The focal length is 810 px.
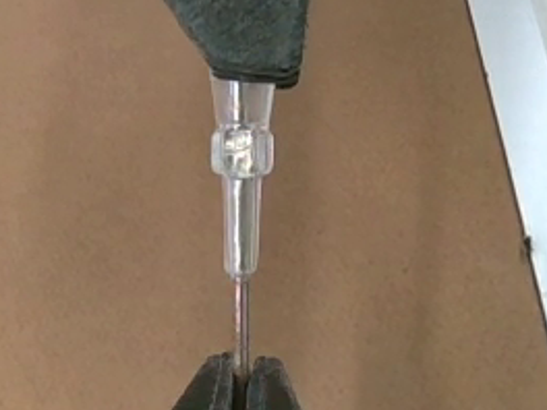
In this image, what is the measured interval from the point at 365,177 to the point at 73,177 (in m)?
0.100

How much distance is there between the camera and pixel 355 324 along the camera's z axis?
22.3 centimetres

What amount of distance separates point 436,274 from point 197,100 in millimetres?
101

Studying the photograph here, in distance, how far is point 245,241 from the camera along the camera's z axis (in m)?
0.127

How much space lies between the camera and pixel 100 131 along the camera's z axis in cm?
27.9

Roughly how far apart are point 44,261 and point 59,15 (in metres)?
0.097

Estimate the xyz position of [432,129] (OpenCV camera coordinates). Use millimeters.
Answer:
(46, -22, 239)

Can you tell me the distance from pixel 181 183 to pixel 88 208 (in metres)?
0.033

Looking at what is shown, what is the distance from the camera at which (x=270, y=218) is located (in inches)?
9.63

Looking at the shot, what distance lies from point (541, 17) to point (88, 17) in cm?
15.8

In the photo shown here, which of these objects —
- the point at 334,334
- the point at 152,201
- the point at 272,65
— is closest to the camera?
the point at 272,65

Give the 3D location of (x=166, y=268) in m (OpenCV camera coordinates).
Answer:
(-0.033, 0.020, 0.249)

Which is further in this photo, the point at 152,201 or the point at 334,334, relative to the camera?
the point at 152,201

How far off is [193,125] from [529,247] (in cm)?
11.4

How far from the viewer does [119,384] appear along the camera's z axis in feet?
0.781

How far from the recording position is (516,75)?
234mm

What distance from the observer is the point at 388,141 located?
242 millimetres

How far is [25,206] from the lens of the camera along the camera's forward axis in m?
0.276

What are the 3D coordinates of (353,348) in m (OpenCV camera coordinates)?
(0.022, 0.040, 0.220)

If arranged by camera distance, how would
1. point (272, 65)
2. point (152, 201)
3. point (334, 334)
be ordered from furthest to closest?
point (152, 201), point (334, 334), point (272, 65)

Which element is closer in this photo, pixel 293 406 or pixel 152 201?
pixel 293 406

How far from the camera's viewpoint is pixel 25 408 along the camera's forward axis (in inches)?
9.63
